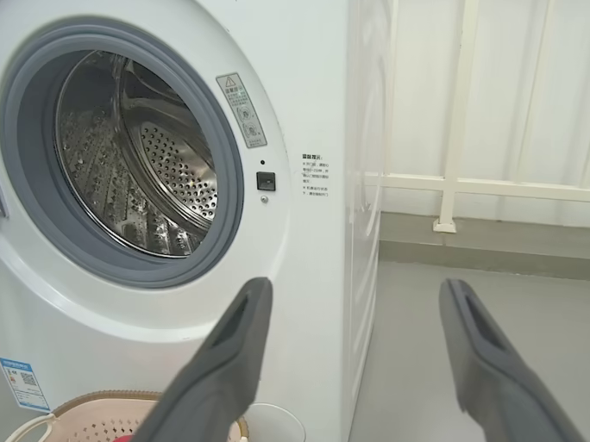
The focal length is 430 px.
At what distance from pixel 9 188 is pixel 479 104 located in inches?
46.98

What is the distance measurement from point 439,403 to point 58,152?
2.510ft

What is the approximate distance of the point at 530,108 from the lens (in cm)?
118.1

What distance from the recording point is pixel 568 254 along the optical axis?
1.200 meters

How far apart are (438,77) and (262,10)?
96.7 centimetres

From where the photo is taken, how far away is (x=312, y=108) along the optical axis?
1.449 ft

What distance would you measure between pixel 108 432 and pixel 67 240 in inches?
11.56

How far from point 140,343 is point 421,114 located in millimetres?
1032

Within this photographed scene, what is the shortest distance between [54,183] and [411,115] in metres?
1.003

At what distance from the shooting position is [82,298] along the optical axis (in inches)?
26.27

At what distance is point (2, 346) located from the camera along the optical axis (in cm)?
73.7

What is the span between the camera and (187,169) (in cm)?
88.1

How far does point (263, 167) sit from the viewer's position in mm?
503

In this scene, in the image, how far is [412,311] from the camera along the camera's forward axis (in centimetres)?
102.9

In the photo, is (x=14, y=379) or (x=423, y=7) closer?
(x=14, y=379)

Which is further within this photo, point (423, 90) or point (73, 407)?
point (423, 90)

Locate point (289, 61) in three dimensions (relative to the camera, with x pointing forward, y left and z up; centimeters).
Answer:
(43.1, 0.5, 16.2)

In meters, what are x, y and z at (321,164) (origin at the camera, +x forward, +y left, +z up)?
(0.461, -0.029, 0.062)

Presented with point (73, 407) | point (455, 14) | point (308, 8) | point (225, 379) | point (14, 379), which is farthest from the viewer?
point (455, 14)

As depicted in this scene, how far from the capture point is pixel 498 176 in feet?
4.321

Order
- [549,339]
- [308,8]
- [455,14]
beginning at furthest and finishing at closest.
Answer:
[455,14]
[549,339]
[308,8]

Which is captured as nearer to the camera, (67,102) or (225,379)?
(225,379)

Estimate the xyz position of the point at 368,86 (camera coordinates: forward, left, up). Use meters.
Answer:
(0.539, -0.095, 0.174)
